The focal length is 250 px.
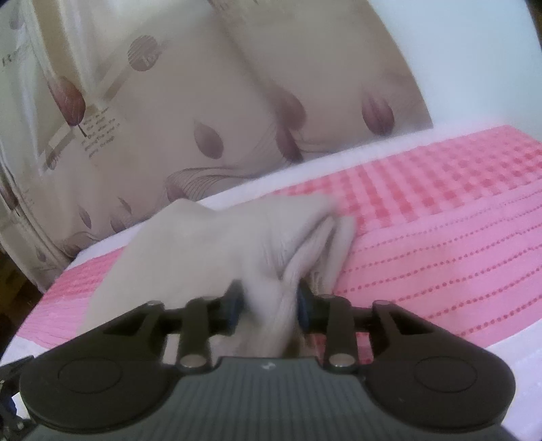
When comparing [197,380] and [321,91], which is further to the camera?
[321,91]

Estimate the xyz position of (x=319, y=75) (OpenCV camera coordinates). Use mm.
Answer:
(76, -224, 327)

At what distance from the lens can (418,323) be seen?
0.067 metres

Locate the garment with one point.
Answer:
(203, 250)

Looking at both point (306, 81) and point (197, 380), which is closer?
point (197, 380)

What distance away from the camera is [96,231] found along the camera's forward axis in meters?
0.649

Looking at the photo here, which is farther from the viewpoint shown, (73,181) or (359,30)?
(73,181)

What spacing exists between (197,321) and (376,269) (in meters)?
0.140

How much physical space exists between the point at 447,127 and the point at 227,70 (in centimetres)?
38.0

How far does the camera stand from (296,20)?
0.282 metres

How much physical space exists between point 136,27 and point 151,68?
10.1cm

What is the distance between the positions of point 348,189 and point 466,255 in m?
0.170

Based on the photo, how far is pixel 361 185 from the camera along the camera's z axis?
0.928ft

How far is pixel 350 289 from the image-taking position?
16.6cm

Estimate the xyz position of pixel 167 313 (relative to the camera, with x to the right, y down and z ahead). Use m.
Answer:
(-0.035, 0.030, 0.079)

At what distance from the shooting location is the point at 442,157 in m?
0.254

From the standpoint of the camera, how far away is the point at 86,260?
0.570 meters

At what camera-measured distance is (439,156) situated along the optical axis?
10.16 inches

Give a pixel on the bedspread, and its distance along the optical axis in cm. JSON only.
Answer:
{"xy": [440, 238], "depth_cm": 16.3}
